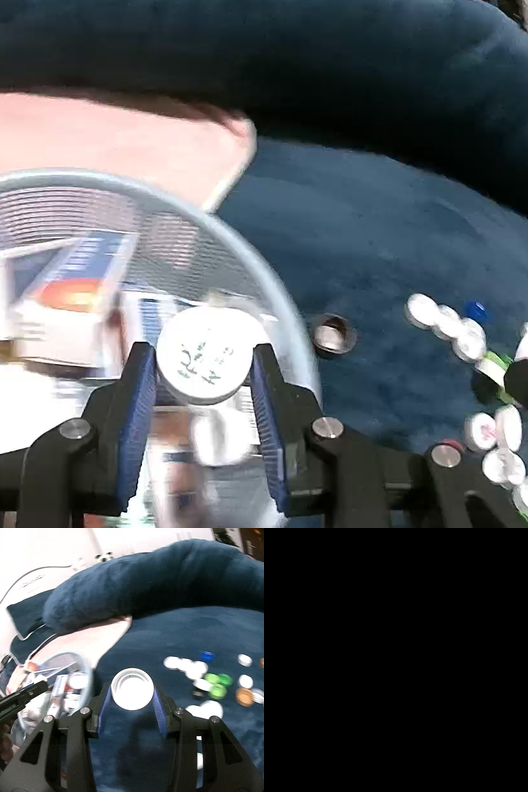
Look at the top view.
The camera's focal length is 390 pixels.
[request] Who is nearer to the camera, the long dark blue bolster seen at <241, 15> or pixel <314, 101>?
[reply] the long dark blue bolster seen at <241, 15>
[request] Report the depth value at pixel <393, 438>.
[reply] 0.266 metres
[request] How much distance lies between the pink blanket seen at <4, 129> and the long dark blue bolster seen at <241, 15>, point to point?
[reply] 0.318 metres
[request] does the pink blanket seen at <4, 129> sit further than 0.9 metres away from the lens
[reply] no
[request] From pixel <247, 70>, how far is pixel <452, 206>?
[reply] 0.374 metres
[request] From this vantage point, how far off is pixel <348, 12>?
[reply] 0.413 metres
